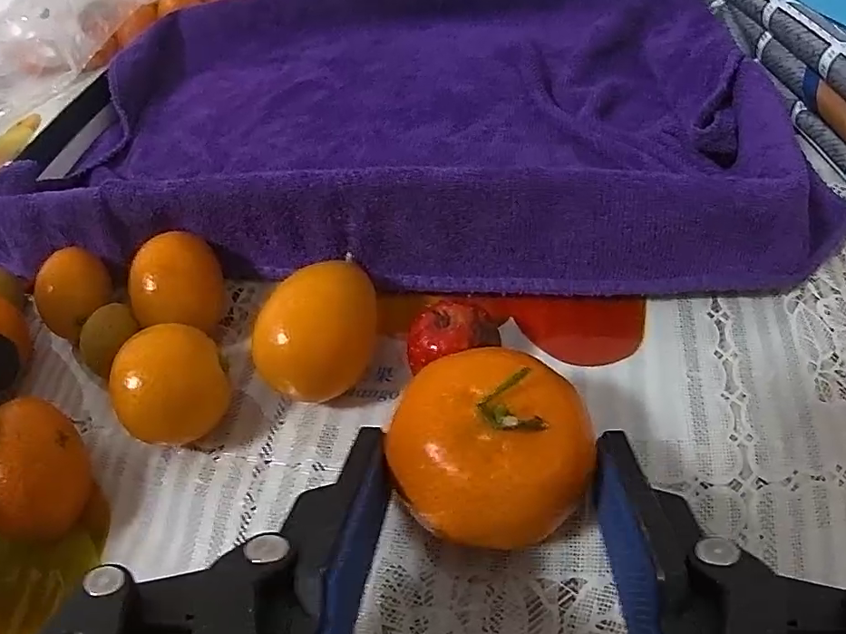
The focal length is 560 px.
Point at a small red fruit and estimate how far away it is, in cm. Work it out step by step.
Position in the image: (453, 325)
Endpoints: (406, 343), (490, 316)
Apparent size = sqrt((490 - 406)**2 + (343 - 316)**2) = 88 px
Physical size ~ 2.2 cm
Distance from the camera = focal length * physical size / apparent size = 560 * 2.2 / 88 = 14.0 cm
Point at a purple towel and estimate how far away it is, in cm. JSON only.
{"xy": [549, 128], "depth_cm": 21.0}
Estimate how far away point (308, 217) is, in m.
0.151
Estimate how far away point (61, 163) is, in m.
0.220
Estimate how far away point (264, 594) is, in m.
0.065
